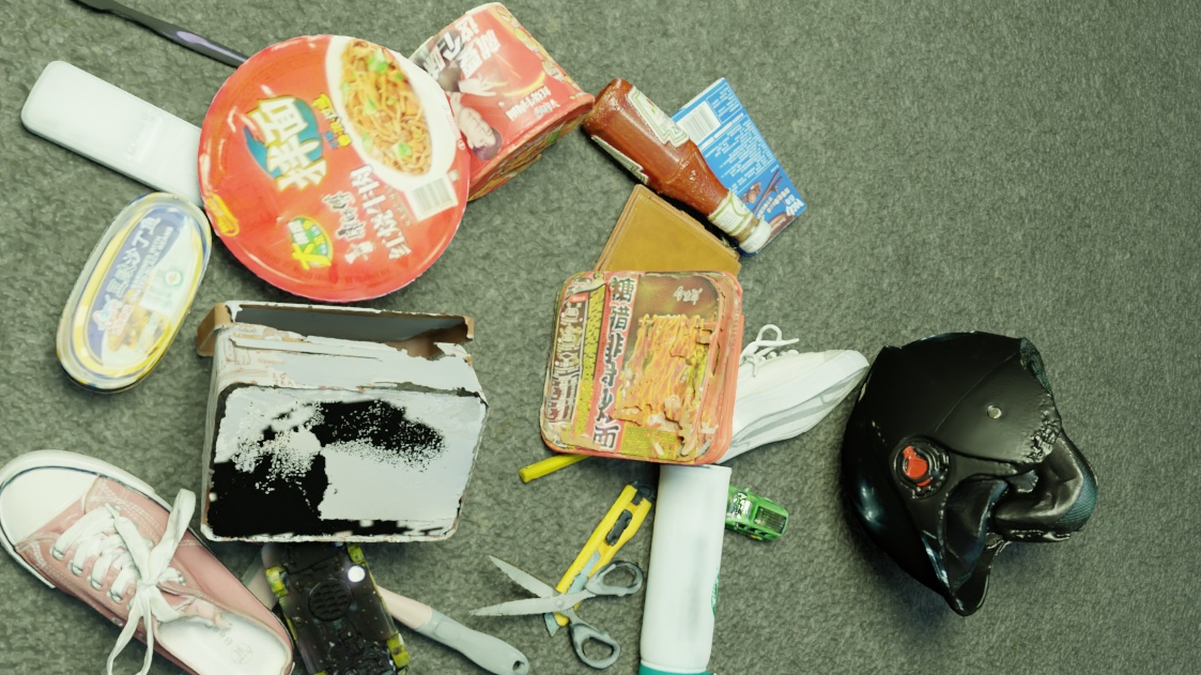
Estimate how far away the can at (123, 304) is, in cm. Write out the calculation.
Edge pixels: (183, 198), (83, 385)
Physical span: about 15.0 cm
Span in the image = sqrt((183 - 83)^2 + (385 - 198)^2) = 212 px
Focal length: about 980 px
Depth = focal length * physical span / span in the image = 980 * 15.0 / 212 = 69.3 cm
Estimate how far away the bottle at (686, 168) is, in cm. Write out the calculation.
Edge pixels: (596, 98), (767, 244)
Physical span: about 21.0 cm
Span in the image = sqrt((767 - 596)^2 + (244 - 98)^2) = 225 px
Depth = focal length * physical span / span in the image = 980 * 21.0 / 225 = 91.5 cm
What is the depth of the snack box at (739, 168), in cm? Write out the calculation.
Edge pixels: (698, 94), (794, 220)
Physical span: about 15.7 cm
Span in the image = sqrt((794 - 698)^2 + (220 - 94)^2) = 158 px
Depth = focal length * physical span / span in the image = 980 * 15.7 / 158 = 97.4 cm
